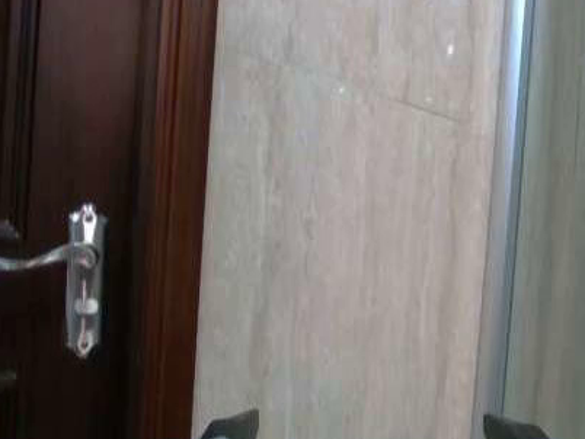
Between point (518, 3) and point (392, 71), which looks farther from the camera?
point (518, 3)

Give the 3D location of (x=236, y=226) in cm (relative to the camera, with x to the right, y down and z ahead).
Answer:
(-7.1, 0.8, 62.8)

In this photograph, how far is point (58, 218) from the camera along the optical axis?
0.640 meters

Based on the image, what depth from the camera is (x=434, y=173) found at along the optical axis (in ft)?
2.486

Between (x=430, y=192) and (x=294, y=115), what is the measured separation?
0.811 ft

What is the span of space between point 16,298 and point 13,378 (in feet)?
0.245

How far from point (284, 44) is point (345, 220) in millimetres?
200

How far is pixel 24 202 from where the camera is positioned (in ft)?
2.056

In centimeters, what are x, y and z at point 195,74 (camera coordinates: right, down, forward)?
(-11.3, -12.7, 59.1)

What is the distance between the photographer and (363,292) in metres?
0.701

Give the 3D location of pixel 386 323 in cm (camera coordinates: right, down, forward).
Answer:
(14.5, 12.1, 71.8)

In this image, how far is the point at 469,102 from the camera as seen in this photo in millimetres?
788

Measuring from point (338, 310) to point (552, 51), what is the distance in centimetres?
52.6

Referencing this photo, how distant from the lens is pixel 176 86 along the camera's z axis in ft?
1.927

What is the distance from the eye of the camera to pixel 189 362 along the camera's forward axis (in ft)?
1.906

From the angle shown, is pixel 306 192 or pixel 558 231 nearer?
pixel 306 192

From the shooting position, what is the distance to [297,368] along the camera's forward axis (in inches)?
25.97

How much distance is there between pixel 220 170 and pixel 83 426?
1.026 feet

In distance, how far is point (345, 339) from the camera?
2.263ft

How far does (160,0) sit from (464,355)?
61.1cm

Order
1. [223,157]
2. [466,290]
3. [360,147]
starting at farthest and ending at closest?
1. [466,290]
2. [360,147]
3. [223,157]

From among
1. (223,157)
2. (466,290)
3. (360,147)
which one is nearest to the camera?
(223,157)

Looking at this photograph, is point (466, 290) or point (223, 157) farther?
point (466, 290)
